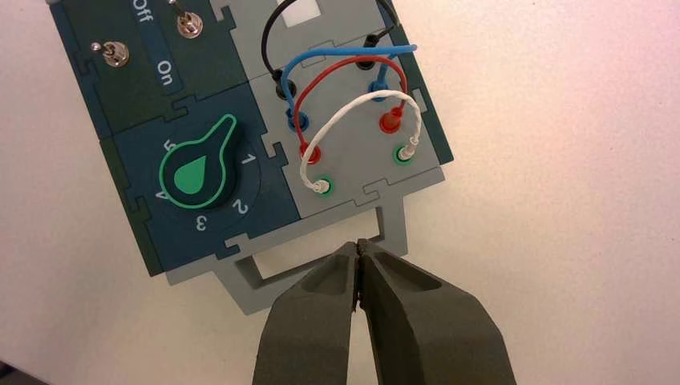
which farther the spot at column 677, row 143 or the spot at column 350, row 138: the spot at column 677, row 143
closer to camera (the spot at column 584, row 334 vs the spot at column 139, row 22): the spot at column 139, row 22
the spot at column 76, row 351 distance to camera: 12.5 inches
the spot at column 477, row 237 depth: 12.3 inches
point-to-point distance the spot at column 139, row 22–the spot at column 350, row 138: 6.5 inches
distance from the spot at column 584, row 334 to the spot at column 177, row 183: 14.3 inches
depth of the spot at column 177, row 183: 8.2 inches
